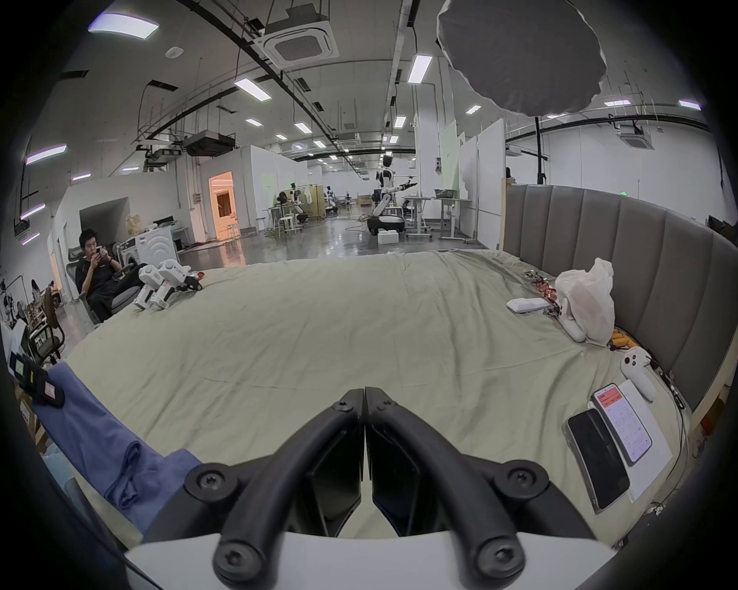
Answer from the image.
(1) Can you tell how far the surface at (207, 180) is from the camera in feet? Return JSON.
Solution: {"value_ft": 17.0}
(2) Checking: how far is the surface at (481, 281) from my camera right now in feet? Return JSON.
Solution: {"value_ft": 2.1}
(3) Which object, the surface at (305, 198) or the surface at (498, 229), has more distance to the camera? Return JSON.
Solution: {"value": "surface at (305, 198)"}
